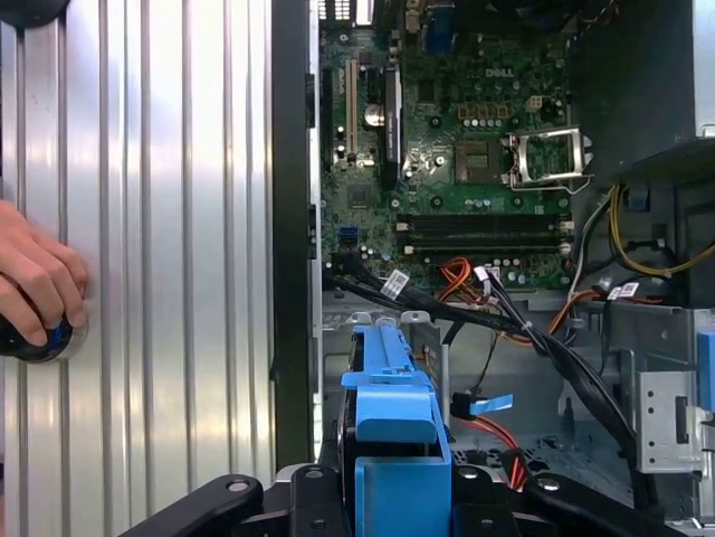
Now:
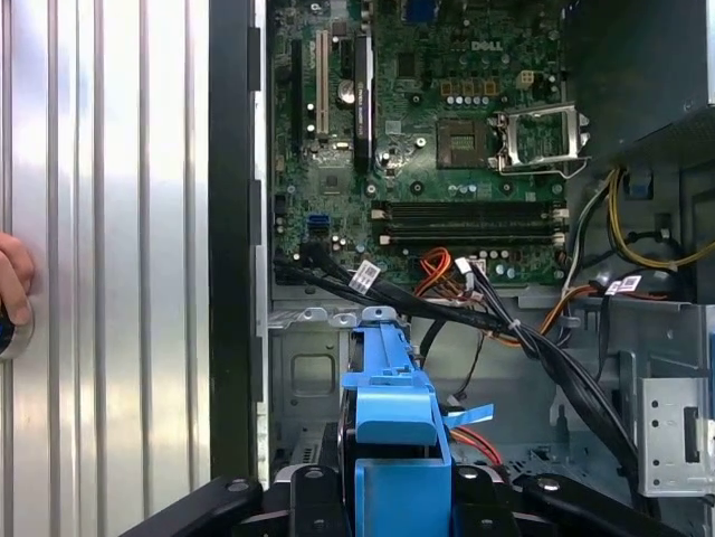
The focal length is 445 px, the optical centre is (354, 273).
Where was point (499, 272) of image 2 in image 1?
[511, 278]
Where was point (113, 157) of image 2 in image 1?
[158, 174]
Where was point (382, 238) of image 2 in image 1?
[407, 248]
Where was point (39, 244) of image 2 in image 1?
[92, 253]
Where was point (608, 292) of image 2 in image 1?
[609, 297]
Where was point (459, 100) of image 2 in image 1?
[475, 122]
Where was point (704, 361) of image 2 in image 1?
[692, 357]
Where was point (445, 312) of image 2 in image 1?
[464, 315]
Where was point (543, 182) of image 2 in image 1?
[551, 197]
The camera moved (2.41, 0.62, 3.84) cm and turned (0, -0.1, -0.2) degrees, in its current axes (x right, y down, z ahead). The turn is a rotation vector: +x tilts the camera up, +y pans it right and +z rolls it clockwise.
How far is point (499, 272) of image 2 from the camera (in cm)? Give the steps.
Same point in image 1: (511, 278)
Lens distortion: small
Without the rotation = (511, 278) rotated by (0, 0.1, 0.2) degrees = (512, 279)
Parallax in x = 512 - 499 = 13 px
Pixels from centre = 512 - 354 = 158 px
Depth = (focal length · move right - pixels from centre · move ahead) / parallax = (445 · 2.41 - 158 · 3.84) / 13 = (1072.45 - 606.72) / 13 = 465.73 / 13 = 35.8 cm
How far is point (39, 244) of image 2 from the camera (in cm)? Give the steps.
Same point in image 1: (92, 253)
Lens distortion: small
Without the rotation = (92, 253) rotated by (0, 0.1, 0.2) degrees = (93, 252)
Parallax in x = 93 - 39 = 54 px
Pixels from centre = 93 - 354 = -261 px
Depth = (focal length · move right - pixels from centre · move ahead) / parallax = (445 · 2.41 - (-261) · 3.84) / 54 = (1072.45 - (-1002.24)) / 54 = 2074.69 / 54 = 38.4 cm
